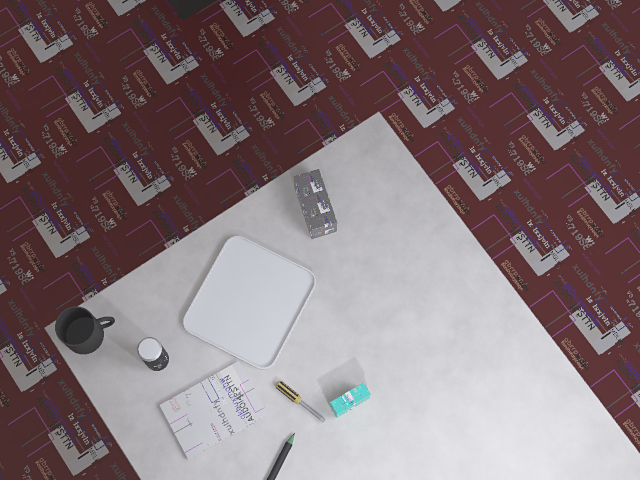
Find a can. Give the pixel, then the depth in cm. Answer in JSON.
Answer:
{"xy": [153, 354], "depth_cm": 234.4}

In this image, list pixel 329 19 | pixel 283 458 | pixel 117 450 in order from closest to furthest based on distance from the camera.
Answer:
pixel 283 458 < pixel 117 450 < pixel 329 19

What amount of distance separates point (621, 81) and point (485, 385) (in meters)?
1.439

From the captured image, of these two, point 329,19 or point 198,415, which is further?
point 329,19

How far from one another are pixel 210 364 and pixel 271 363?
0.452ft

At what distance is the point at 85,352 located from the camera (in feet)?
8.067

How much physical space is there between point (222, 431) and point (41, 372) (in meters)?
0.993

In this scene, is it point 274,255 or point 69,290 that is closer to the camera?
point 274,255

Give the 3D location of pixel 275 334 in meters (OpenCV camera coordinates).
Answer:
(-0.101, 0.215, 2.491)

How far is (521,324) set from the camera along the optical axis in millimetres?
2504

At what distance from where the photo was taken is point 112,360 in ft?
8.121

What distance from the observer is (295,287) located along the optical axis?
252.2 cm

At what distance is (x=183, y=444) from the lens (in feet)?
7.916

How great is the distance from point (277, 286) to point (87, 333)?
44.4 cm

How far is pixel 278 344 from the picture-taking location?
2485 mm

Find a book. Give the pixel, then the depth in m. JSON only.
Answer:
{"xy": [213, 410], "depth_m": 2.434}

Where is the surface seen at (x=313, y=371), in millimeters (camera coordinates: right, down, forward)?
(-15, 296, 2471)

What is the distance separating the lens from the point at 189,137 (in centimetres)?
342.2

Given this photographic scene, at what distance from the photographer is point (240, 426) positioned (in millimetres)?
2425
